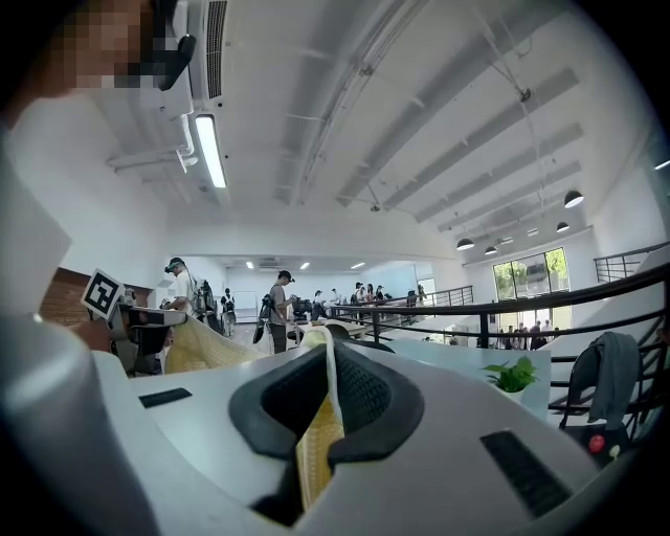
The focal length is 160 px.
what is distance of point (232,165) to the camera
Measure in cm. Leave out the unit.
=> 220.8
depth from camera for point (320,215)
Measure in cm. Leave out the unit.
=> 386.7
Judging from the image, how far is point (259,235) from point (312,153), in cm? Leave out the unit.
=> 196.8
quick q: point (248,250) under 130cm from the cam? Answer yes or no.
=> no
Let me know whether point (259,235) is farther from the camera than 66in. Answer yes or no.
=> yes
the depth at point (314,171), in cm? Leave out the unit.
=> 255.3
